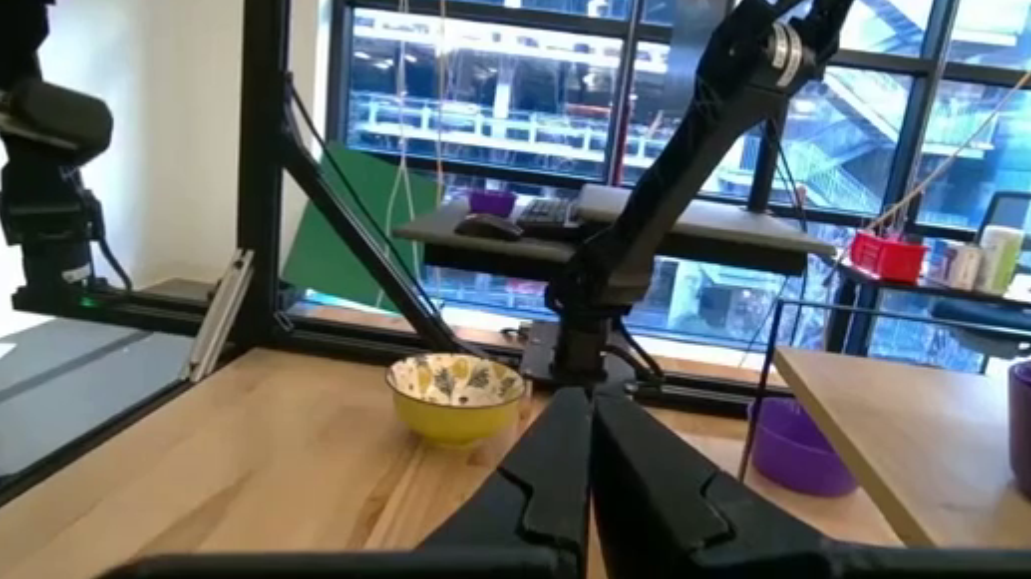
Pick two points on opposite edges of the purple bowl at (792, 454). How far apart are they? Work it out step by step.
True size ≈ 9.4 cm
Edge pixels: (759, 411), (823, 496)
Size in the image = √((823 − 759)² + (496 − 411)²) = 106 px
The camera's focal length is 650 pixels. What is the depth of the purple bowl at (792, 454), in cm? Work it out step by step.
Depth = focal length × true size ÷ size in the image = 650 × 9.4 ÷ 106 = 57.6 cm
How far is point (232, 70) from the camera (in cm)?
311.4
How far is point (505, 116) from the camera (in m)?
3.347
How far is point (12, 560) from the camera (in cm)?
36.0
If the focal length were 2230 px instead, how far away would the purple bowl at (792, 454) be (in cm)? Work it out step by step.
Depth = focal length × true size ÷ size in the image = 2230 × 9.4 ÷ 106 = 197.8 cm
